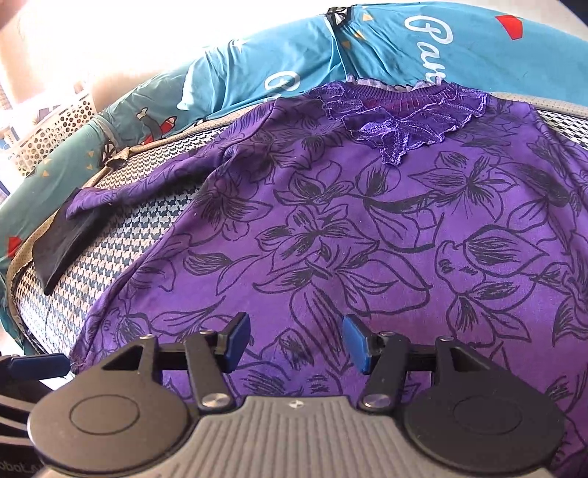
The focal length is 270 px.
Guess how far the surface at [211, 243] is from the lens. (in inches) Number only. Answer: 10.1
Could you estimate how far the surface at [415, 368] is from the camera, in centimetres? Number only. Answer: 8.1
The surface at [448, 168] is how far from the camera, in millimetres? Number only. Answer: 225
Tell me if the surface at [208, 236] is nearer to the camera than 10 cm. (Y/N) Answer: N.
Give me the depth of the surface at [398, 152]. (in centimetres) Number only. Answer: 26.5
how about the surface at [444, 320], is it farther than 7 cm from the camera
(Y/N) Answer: Y.
